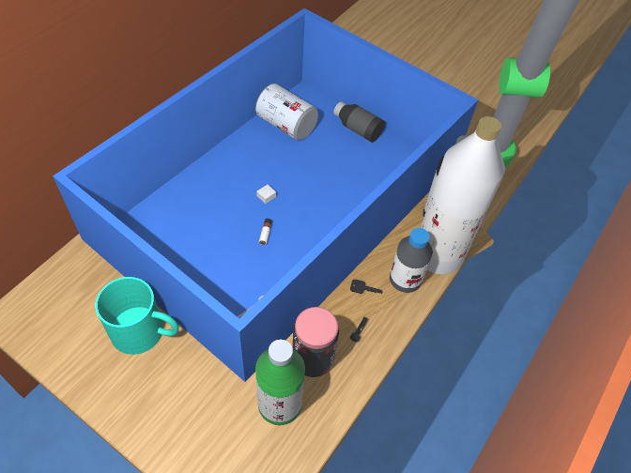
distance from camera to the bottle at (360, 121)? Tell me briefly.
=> About 46.7 in from the camera.
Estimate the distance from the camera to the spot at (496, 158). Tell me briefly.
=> 33.1 in or so.
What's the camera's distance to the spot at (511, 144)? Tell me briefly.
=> 46.6 in or so.
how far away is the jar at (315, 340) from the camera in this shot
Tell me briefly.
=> About 32.6 in.
